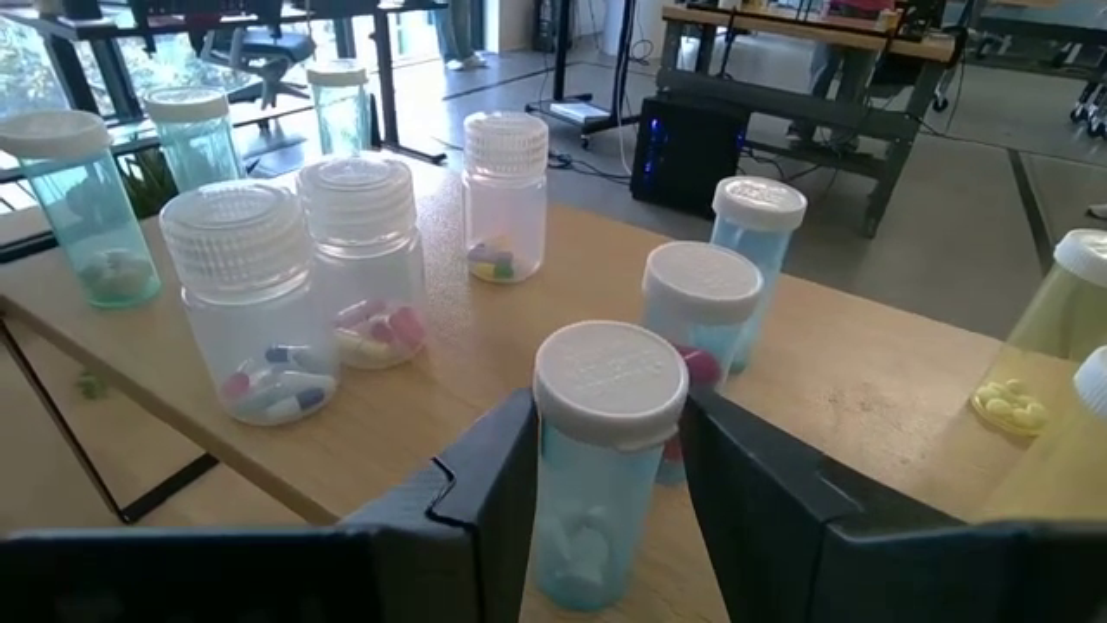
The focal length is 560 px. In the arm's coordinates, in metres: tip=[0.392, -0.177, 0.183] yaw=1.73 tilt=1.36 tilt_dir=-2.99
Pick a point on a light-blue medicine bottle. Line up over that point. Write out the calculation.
Light-blue medicine bottle: at (597, 468)
Spot straight below the gripper: (618, 408)
Offset right in the image: about -0.005 m
Offset up in the image: about -0.015 m
Image right, in the arm's axes = (cos(yaw), sin(yaw)) = (cos(1.73), sin(1.73)) = (-0.159, 0.987)
Image up, in the arm's axes = (-sin(yaw), cos(yaw)) = (-0.987, -0.159)
Move = offset right * image right + offset up * image up = -0.005 * (-0.159, 0.987) + (-0.015) * (-0.987, -0.159) = (0.016, -0.003) m
Goal = tip + move = (0.392, -0.177) + (0.016, -0.003) = (0.408, -0.180) m
Length of the move = sqrt(0.016^2 + (-0.003)^2) = 0.016 m
Already lined up (within 0.02 m)? 0.016 < 0.02, so yes
